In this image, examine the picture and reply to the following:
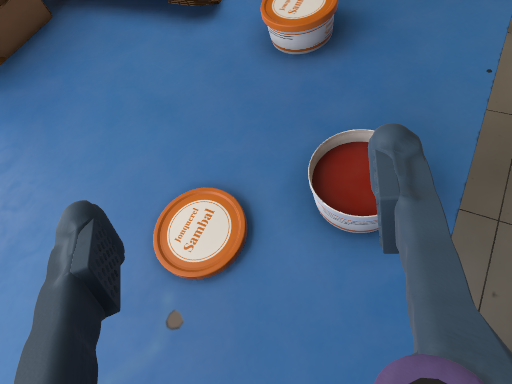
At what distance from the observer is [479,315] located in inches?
2.43

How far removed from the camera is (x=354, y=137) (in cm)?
33.5

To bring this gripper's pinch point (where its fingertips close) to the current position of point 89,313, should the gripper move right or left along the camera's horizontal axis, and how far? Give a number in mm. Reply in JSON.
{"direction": "left", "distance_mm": 41}

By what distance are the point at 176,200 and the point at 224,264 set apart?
3.68 inches

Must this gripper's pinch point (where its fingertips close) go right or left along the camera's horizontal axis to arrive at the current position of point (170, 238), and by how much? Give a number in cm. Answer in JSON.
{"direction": "left", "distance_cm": 8.0}

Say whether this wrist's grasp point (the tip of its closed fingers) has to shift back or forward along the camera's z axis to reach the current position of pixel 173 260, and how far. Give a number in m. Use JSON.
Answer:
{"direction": "forward", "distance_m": 0.204}

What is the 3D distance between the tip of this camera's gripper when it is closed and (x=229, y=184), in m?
0.245

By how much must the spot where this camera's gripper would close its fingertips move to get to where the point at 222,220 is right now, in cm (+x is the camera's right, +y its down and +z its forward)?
(-2.7, 2.8, 21.5)

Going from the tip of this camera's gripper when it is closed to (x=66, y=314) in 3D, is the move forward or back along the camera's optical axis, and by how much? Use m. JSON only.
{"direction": "back", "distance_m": 0.045}

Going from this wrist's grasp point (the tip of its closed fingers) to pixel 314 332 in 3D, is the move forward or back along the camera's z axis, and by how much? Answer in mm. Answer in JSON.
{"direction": "forward", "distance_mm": 154}

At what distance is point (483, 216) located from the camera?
1.010m

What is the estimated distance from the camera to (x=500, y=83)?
1.223 m

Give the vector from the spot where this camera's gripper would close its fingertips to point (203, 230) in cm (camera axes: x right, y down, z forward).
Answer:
(-4.6, 3.8, 21.4)

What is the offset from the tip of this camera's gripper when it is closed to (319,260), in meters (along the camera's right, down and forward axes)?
(0.066, 0.063, 0.183)

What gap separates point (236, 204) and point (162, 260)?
91mm

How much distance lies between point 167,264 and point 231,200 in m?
0.089

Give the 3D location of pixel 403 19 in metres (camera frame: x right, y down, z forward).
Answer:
(0.193, -0.226, 0.453)

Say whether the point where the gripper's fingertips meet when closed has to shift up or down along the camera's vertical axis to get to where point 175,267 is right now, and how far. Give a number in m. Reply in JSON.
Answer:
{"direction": "down", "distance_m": 0.073}

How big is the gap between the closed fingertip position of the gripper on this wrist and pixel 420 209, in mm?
68

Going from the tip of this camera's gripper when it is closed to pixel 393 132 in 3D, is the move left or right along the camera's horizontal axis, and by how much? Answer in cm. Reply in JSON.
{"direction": "right", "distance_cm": 5.2}
